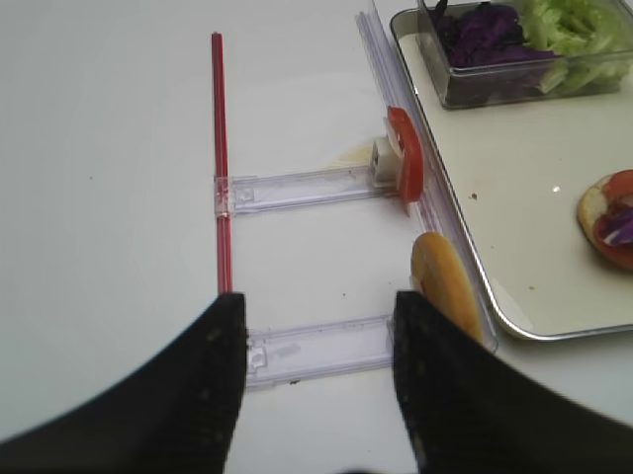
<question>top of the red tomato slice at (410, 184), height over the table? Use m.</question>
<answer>0.060 m</answer>
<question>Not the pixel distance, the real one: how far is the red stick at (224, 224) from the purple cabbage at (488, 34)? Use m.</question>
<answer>0.314 m</answer>
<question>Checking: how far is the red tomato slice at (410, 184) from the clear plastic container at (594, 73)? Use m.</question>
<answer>0.233 m</answer>
